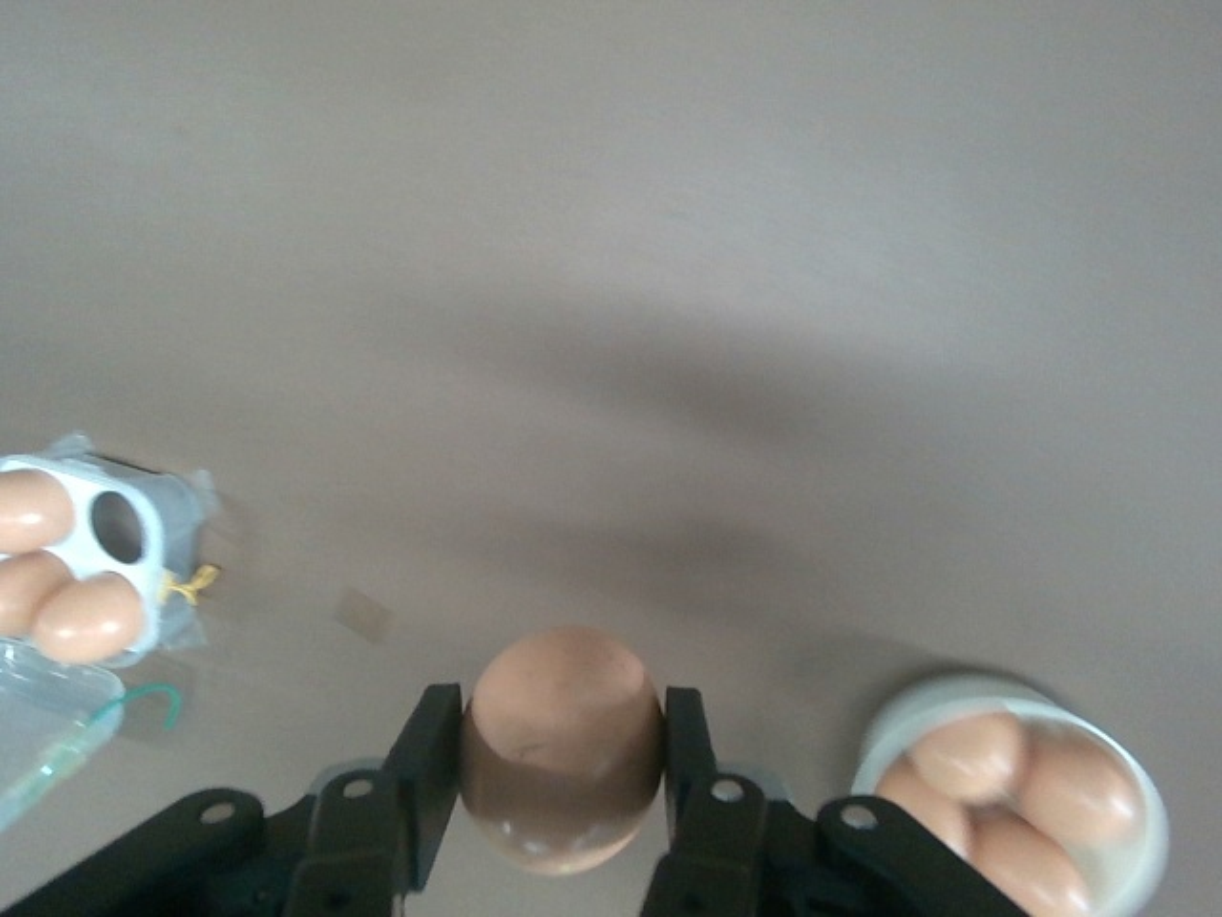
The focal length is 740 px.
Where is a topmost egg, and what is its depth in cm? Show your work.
Pixel: (35, 505)
Opposite edges: (37, 470), (37, 549)
Size in the image = 549 - 470 = 79 px
Physical size: about 4.0 cm
Distance from the camera = focal length * physical size / size in the image = 740 * 4.0 / 79 = 37.5 cm
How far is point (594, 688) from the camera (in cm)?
14.8
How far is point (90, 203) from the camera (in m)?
0.38
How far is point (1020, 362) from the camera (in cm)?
31.2
